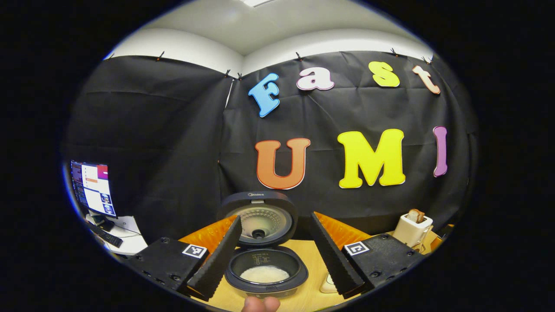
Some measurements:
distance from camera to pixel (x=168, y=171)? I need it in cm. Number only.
61.3

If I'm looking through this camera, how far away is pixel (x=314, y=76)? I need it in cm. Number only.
67.1

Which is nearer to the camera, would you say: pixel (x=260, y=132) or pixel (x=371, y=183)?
pixel (x=371, y=183)

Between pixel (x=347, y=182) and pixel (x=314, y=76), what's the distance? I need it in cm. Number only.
69.7

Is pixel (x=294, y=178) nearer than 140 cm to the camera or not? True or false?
true

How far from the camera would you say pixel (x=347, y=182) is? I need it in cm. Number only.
54.5

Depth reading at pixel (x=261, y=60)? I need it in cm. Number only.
108.3

